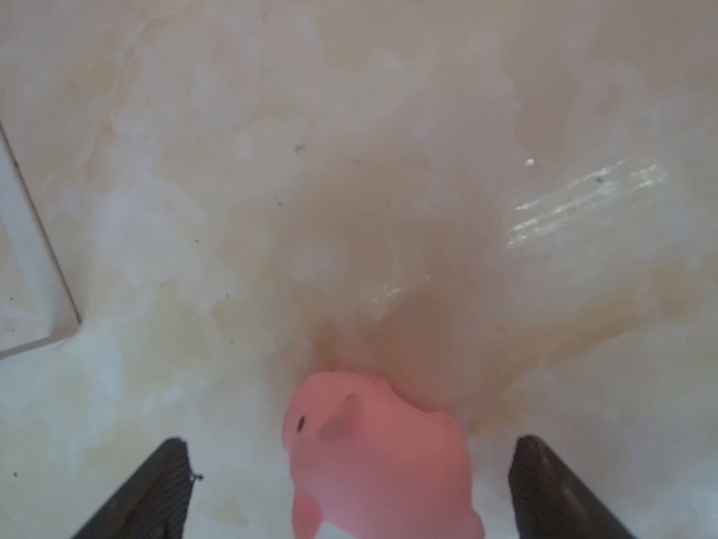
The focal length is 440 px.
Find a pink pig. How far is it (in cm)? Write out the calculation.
Location: (380, 462)
Edges: (292, 476), (468, 454)
Apparent size = √((468 − 292)² + (476 − 454)²) = 177 px
True size ≈ 3.9 cm
Distance = focal length × true size ÷ apparent size = 440 × 3.9 ÷ 177 = 9.7 cm
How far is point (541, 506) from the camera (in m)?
0.08
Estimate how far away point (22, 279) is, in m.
0.15
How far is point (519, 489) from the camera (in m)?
0.09
